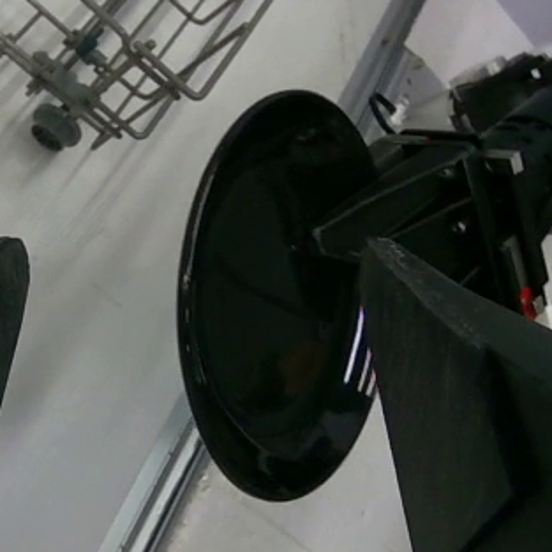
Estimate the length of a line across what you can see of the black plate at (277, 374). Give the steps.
Actual span ≈ 13.6 cm
Edges: (276, 94), (276, 499)
Span in pixels = 499 - 94 = 405 px
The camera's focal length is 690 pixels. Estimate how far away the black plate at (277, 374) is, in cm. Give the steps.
Depth = focal length × actual span / span in pixels = 690 × 13.6 / 405 = 23.2 cm
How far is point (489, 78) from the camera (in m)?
0.57
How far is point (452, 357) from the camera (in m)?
0.09
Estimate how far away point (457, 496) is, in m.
0.09
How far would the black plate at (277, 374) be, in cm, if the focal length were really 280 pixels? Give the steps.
Depth = focal length × actual span / span in pixels = 280 × 13.6 / 405 = 9.4 cm
